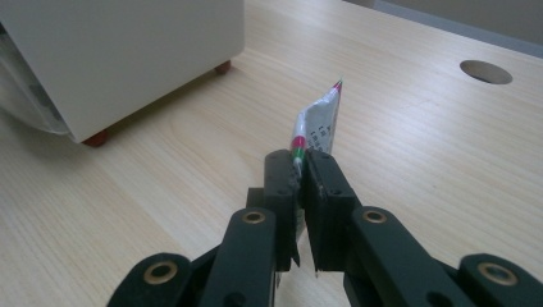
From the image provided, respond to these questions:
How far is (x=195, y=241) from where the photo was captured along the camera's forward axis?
5.77 inches

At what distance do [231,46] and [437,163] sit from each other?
0.184 m

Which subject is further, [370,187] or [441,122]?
[441,122]

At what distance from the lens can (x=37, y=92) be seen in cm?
14.0

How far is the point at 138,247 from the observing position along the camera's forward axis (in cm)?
14.2

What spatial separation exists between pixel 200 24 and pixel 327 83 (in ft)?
0.399

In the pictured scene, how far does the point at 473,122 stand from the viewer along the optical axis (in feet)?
0.756

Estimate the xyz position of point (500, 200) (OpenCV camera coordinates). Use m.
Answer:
(0.146, 0.030, 0.176)

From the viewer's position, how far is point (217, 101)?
0.229 meters

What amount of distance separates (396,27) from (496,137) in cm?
20.9

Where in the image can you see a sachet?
(318, 122)

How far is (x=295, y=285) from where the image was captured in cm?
13.4

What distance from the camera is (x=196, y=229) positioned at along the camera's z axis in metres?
0.151

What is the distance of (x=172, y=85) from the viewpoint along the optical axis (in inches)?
7.97

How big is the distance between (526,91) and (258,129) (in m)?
0.267

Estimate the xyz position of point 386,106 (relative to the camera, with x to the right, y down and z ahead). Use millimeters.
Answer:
(98, -40, 238)

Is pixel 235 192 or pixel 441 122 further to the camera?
pixel 441 122

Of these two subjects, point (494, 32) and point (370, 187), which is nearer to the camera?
point (370, 187)
